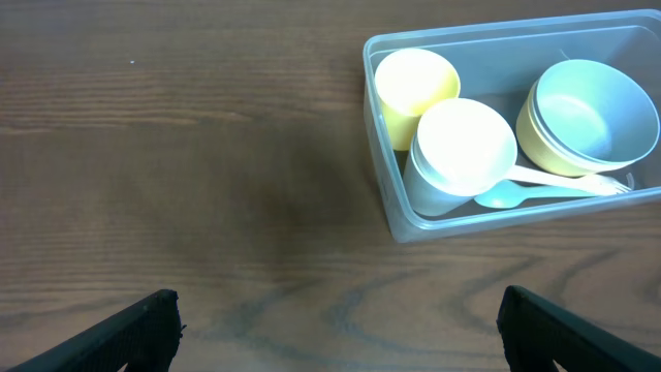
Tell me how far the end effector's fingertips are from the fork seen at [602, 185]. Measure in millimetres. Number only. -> 387
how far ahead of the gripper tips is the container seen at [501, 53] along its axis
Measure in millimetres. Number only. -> 300
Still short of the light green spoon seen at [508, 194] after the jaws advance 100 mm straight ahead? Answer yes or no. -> Yes.
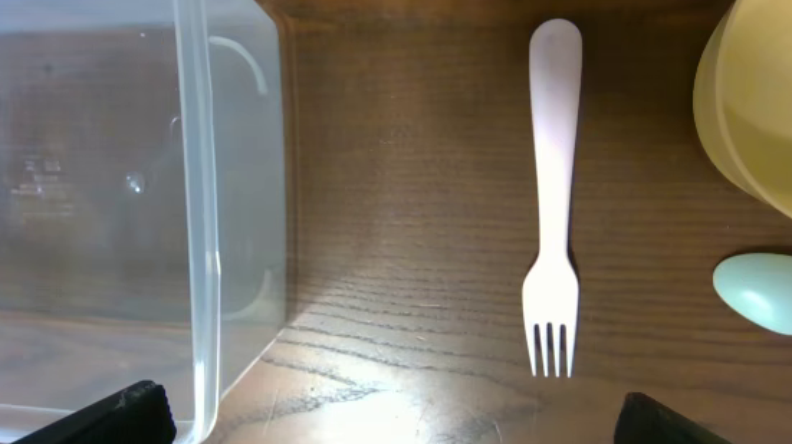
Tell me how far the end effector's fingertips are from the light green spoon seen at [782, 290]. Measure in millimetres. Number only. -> 202
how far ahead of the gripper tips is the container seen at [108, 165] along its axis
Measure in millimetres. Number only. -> 179
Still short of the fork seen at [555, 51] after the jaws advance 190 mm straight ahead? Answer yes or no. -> No.
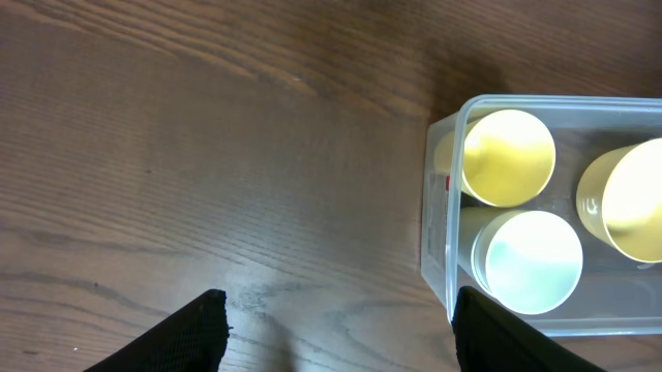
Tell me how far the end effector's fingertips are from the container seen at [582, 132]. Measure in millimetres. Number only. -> 384
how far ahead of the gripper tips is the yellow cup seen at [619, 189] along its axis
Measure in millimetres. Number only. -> 210
